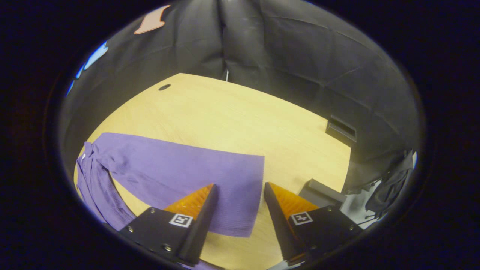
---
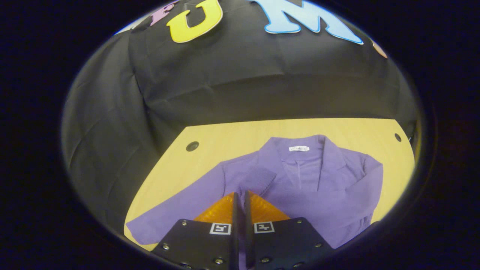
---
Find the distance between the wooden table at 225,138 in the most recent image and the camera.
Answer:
15.7in
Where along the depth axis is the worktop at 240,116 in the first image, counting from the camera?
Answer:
9.2in
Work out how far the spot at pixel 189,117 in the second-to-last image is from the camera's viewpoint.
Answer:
9.4in
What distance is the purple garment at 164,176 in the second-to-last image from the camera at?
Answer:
5.7in
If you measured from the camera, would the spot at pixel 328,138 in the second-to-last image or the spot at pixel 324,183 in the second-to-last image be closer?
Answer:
The spot at pixel 324,183 in the second-to-last image
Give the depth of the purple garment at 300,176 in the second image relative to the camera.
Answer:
8.7in
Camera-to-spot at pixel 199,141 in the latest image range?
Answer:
16.7in
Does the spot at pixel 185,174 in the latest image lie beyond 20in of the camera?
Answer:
No
